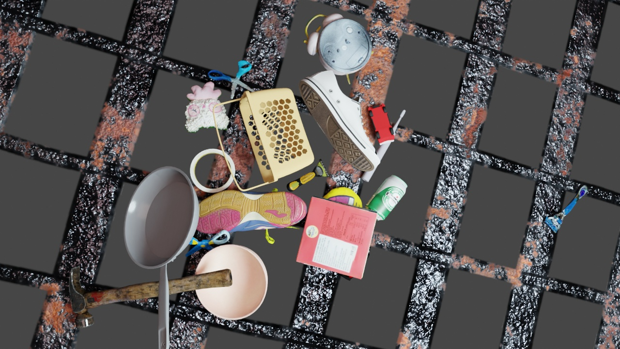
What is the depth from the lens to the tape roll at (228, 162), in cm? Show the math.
Edges: (189, 170), (235, 170)
True span parallel to the image plane ~ 9.7 cm
Apparent span = 235 - 189 = 46 px
Focal length ~ 440 px
Depth = focal length * true span / apparent span = 440 * 9.7 / 46 = 92.8 cm
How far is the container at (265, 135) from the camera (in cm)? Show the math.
Edges: (245, 91), (274, 182)
True span parallel to the image plane ~ 19.6 cm
Apparent span = sqrt((274 - 245)**2 + (182 - 91)**2) = 96 px
Depth = focal length * true span / apparent span = 440 * 19.6 / 96 = 89.8 cm
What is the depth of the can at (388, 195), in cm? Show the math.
Edges: (405, 182), (376, 219)
True span parallel to the image plane ~ 10.4 cm
Apparent span = sqrt((405 - 376)**2 + (219 - 182)**2) = 47 px
Depth = focal length * true span / apparent span = 440 * 10.4 / 47 = 97.4 cm
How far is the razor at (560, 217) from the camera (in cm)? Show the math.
Edges: (584, 185), (550, 229)
True span parallel to the image plane ~ 13.5 cm
Apparent span = sqrt((584 - 550)**2 + (229 - 185)**2) = 56 px
Depth = focal length * true span / apparent span = 440 * 13.5 / 56 = 106.1 cm
